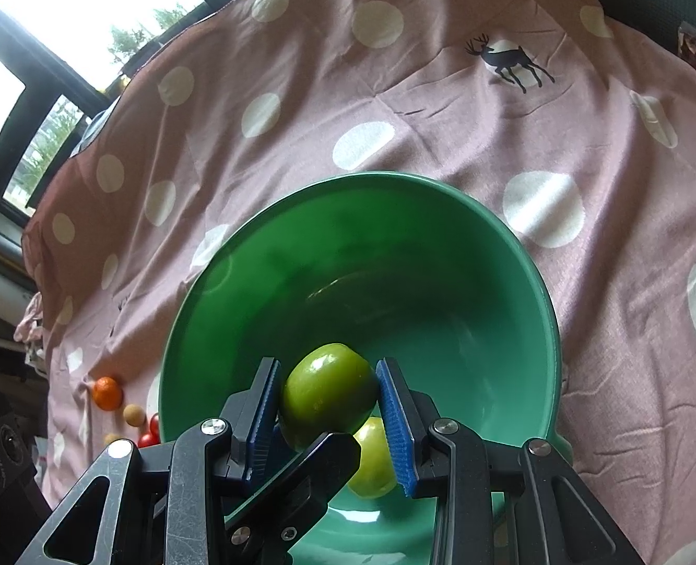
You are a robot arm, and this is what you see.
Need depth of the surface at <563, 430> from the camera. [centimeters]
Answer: Approximately 13.0 centimeters
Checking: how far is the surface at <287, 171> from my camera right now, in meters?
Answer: Approximately 0.334 meters
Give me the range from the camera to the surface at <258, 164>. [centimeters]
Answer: Approximately 37.0 centimeters
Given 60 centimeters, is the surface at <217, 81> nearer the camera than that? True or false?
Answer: True
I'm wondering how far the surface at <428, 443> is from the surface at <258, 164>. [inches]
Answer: Approximately 14.7 inches
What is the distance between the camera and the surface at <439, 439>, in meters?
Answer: Approximately 0.074 meters
